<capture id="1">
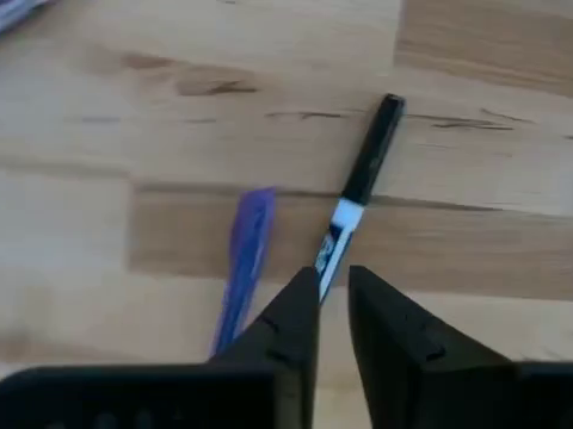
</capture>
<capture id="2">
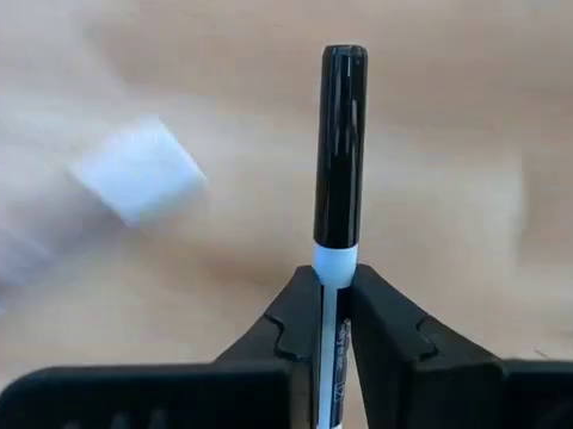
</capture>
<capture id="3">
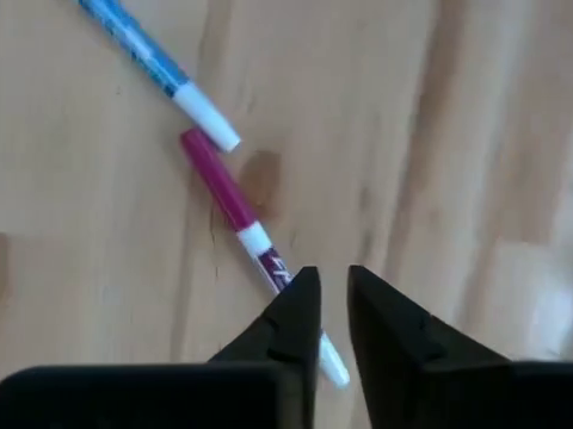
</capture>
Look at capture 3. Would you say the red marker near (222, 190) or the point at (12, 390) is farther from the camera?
The red marker near (222, 190).
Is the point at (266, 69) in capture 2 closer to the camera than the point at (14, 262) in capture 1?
Yes.
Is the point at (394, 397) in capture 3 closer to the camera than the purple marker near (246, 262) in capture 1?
Yes.
